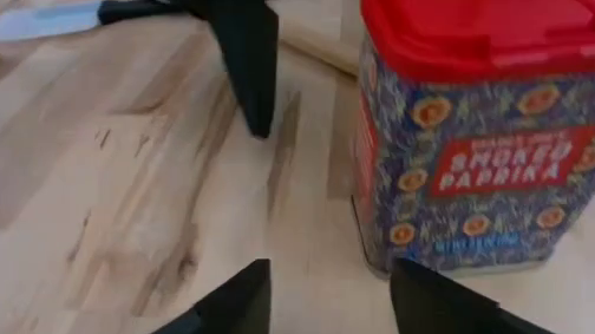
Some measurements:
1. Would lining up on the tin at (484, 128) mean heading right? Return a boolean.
true
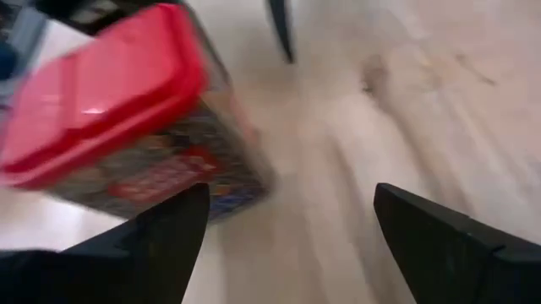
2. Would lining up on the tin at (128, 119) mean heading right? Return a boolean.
false
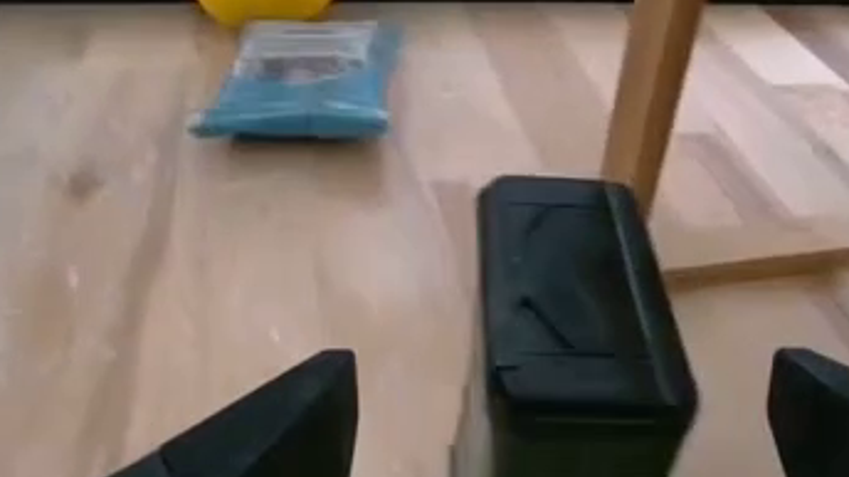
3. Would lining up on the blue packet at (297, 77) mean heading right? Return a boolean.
false
